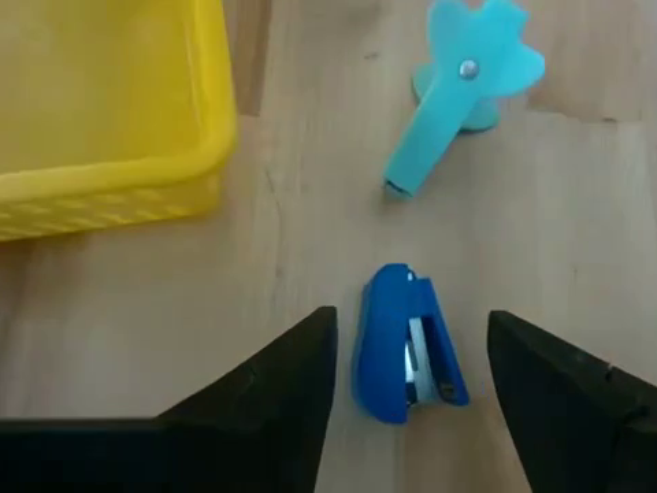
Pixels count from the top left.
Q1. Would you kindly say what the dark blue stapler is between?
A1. The dark blue stapler is between the two black gripper fingers.

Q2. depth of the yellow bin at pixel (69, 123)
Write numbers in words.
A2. one hundred thirty-six millimetres

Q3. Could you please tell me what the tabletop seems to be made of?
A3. Wood

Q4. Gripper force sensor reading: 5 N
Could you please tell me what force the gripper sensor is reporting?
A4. 5 N

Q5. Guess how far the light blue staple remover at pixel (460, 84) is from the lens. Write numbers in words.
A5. one hundred ten millimetres

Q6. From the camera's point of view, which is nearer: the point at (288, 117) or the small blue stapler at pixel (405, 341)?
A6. the small blue stapler at pixel (405, 341)

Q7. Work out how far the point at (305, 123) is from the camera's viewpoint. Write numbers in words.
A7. one hundred forty-one millimetres

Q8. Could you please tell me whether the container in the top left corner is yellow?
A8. Yes, it is.

